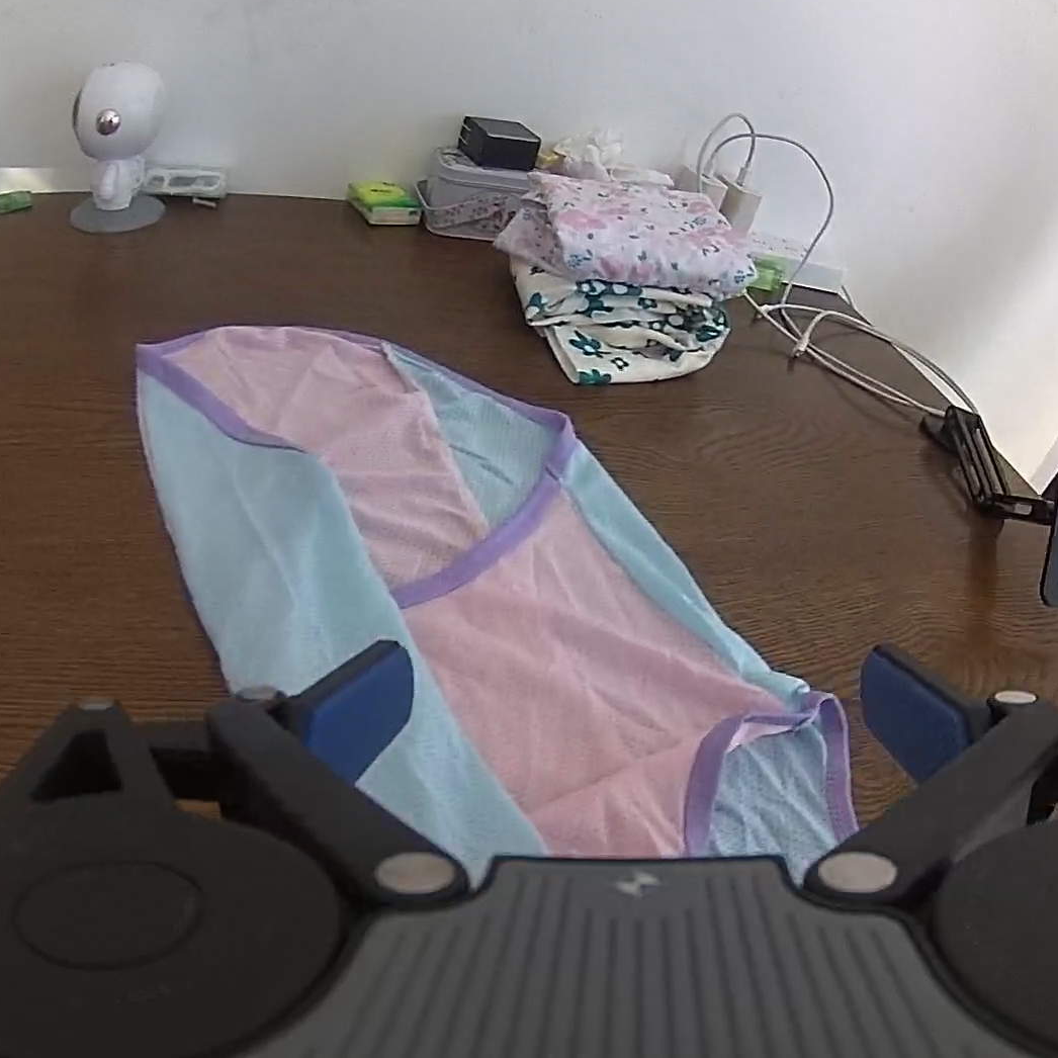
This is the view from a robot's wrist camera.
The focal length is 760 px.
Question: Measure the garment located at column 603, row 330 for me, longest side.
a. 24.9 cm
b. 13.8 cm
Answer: b

